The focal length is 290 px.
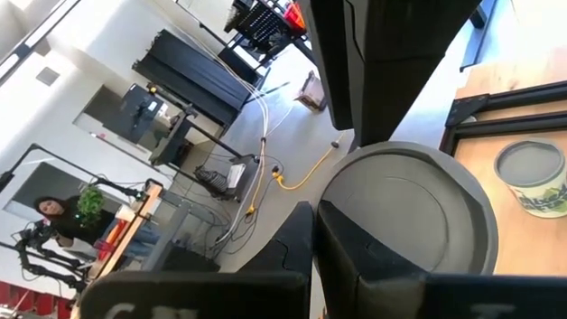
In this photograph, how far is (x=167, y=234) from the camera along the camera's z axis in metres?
2.632

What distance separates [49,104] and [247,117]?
261.1 centimetres

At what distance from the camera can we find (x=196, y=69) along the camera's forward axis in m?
4.451

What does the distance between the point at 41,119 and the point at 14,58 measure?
804mm

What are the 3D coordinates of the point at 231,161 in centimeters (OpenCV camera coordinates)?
(-63.2, 2.3, 355.1)

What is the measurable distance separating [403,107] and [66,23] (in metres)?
4.817

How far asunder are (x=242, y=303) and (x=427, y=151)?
100mm

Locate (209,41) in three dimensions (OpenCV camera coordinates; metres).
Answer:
(-1.104, -1.748, 4.316)

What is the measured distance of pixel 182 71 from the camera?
14.336 ft

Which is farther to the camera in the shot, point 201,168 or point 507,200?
point 201,168

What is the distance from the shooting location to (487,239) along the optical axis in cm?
10.9

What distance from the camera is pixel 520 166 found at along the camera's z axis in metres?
0.336

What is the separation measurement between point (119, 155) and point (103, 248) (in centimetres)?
171.3

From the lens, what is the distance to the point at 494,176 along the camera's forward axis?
437 mm

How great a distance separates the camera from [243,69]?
460.8cm

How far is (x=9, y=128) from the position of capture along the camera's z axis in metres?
3.485

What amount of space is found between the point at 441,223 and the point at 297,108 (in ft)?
10.869

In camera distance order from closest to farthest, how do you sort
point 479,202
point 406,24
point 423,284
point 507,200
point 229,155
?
point 423,284
point 406,24
point 479,202
point 507,200
point 229,155

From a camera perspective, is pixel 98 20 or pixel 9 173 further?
pixel 98 20

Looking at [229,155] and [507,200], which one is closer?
[507,200]

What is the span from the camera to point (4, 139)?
3.436 metres

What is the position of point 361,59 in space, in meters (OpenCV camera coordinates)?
(0.024, -0.031, 0.092)

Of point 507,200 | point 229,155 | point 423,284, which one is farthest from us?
point 229,155
